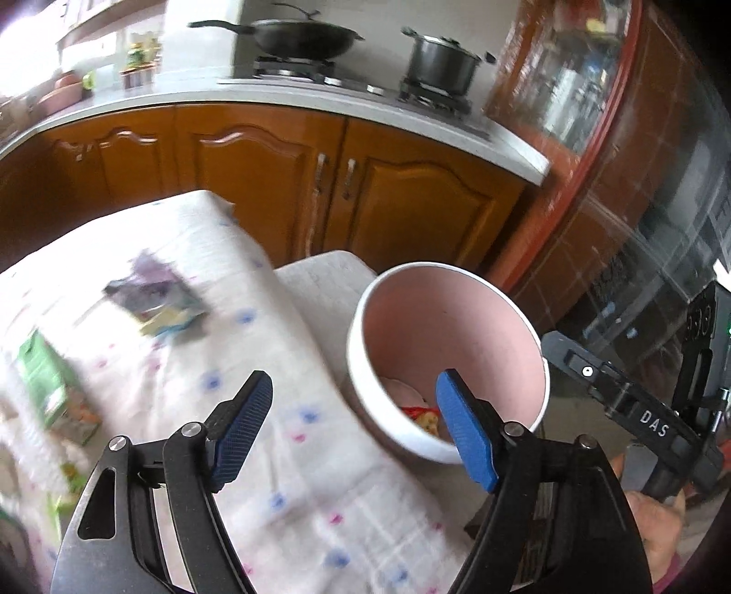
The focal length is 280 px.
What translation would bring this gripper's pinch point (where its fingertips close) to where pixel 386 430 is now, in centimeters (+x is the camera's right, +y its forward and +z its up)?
(2.5, 5.6, -5.9)

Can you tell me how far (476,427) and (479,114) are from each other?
120.5cm

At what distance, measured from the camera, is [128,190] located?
2.137 ft

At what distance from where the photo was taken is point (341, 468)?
0.523ft

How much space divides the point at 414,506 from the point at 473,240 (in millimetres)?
678

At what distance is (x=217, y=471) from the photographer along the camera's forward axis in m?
0.061

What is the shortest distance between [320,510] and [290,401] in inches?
3.08

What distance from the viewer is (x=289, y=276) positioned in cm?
55.5

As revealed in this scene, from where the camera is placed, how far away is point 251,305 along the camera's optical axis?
22.5 cm

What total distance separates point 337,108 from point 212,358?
0.525 meters

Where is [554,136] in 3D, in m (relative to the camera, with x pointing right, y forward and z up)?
(0.550, 0.519, 0.444)

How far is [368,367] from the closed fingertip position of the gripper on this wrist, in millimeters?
60

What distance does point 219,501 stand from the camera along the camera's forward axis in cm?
12.6

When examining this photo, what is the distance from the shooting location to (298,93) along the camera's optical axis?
465 mm

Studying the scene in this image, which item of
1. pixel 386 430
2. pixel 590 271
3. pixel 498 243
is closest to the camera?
pixel 386 430

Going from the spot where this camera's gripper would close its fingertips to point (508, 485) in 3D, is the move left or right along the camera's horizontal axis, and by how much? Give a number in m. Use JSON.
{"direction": "right", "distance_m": 0.039}

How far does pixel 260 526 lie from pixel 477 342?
0.304 meters

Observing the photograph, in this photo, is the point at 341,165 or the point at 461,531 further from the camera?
the point at 341,165

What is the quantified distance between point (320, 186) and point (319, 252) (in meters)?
0.205

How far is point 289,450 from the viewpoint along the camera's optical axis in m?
0.160

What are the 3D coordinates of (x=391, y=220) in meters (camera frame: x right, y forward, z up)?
(0.100, 0.684, 0.202)

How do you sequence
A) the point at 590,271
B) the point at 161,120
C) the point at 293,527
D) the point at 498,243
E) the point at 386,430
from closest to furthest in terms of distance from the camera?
the point at 293,527
the point at 386,430
the point at 590,271
the point at 161,120
the point at 498,243

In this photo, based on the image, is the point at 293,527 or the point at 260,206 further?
the point at 260,206

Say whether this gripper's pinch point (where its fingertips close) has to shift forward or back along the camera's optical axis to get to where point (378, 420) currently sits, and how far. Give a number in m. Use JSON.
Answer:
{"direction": "forward", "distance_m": 0.059}

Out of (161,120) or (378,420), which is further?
(161,120)

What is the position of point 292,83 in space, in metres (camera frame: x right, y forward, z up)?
(-0.148, 0.535, 0.537)

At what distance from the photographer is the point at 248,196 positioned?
0.667m
